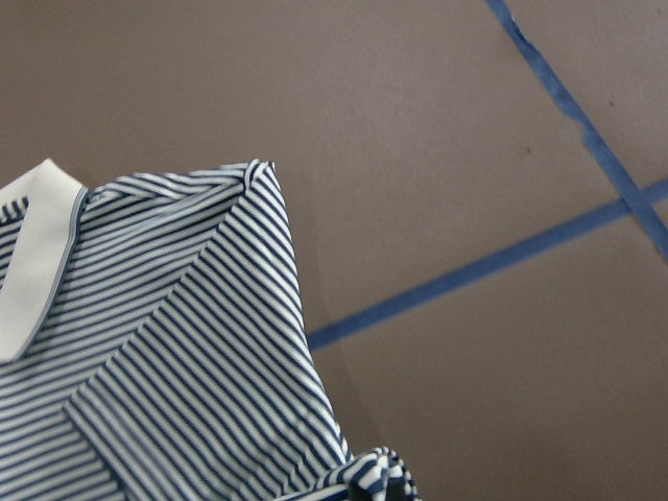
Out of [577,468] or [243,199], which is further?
[243,199]

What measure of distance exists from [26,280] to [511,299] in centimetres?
26.6

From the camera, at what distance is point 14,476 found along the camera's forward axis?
0.783 ft

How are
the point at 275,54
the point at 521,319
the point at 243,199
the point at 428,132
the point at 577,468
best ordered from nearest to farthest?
1. the point at 577,468
2. the point at 521,319
3. the point at 243,199
4. the point at 428,132
5. the point at 275,54

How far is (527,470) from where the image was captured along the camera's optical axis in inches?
8.64

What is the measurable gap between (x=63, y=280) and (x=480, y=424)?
0.772ft

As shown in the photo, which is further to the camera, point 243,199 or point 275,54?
point 275,54

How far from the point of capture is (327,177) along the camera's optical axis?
0.290m

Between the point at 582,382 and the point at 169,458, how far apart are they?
20.0 cm

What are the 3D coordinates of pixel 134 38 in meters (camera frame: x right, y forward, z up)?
(-0.148, 0.356, 0.156)

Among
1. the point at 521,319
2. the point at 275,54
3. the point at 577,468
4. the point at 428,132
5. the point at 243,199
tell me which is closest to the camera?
the point at 577,468

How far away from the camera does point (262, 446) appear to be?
0.225 meters

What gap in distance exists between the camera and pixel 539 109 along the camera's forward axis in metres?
0.286

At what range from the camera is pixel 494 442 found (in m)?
0.225

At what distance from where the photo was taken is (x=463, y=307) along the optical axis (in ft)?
0.821

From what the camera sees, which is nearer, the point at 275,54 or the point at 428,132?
the point at 428,132

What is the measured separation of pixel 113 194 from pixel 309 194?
0.115m

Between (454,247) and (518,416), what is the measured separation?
90 mm

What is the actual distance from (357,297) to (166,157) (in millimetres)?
157

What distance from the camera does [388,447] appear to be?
9.06 inches

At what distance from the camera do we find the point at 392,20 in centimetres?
32.7

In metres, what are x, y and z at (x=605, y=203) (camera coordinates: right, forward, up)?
(0.145, 0.259, 0.025)

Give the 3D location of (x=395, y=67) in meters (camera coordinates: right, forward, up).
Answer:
(0.039, 0.313, 0.118)
